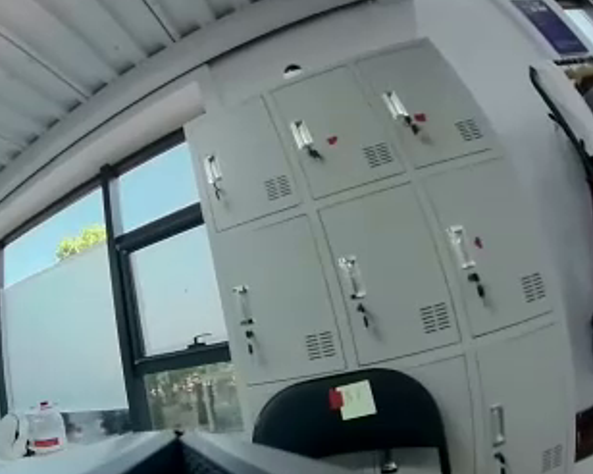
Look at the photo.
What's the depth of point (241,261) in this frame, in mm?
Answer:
Approx. 792mm.
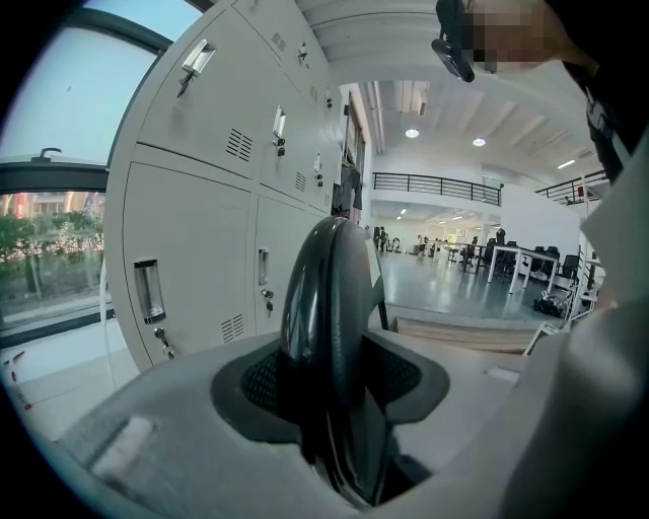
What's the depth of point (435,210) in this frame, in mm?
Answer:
Approx. 5775mm.
